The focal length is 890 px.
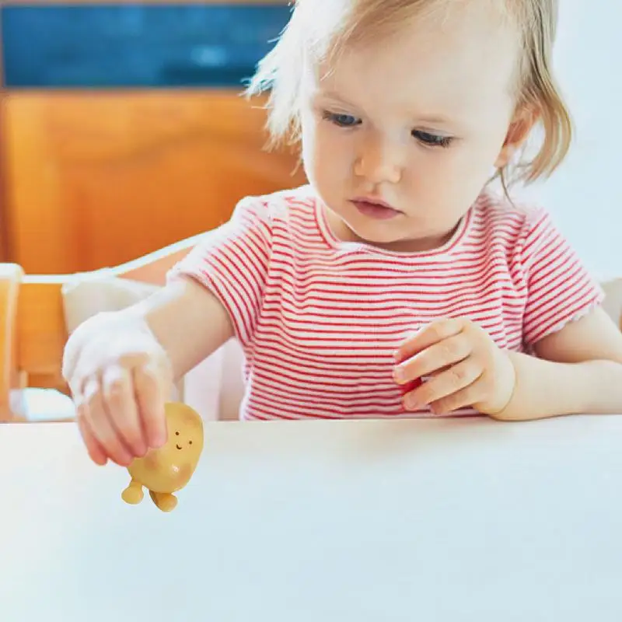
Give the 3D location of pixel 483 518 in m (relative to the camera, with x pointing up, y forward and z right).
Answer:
(-0.12, 0.51, 0.10)

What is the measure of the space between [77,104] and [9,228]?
363mm

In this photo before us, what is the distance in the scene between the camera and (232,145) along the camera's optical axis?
2174 millimetres

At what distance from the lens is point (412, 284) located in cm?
79

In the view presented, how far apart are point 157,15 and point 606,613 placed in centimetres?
189

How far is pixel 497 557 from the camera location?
1.57 feet

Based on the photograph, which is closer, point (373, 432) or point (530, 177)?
point (373, 432)

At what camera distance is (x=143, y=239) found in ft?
7.34

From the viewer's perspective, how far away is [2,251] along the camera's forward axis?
87.5 inches

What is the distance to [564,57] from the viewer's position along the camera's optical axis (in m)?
1.25

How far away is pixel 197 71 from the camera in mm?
2115

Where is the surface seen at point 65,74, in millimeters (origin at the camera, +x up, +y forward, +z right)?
(555, 2092, -576)

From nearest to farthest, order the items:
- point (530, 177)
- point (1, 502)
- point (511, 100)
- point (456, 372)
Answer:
point (1, 502) → point (456, 372) → point (511, 100) → point (530, 177)

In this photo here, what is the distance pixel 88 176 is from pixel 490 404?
5.71ft

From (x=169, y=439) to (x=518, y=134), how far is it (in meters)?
0.47

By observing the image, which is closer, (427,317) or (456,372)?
(456,372)

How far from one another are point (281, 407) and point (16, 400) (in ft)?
0.75

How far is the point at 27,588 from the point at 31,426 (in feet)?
0.59

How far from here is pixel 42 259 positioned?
2.23 metres

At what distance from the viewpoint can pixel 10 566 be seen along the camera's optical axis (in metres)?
0.46

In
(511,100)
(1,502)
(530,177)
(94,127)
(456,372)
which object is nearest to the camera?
(1,502)

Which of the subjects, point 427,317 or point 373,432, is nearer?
point 373,432

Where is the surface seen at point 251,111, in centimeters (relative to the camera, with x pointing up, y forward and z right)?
(48, 214, -14)
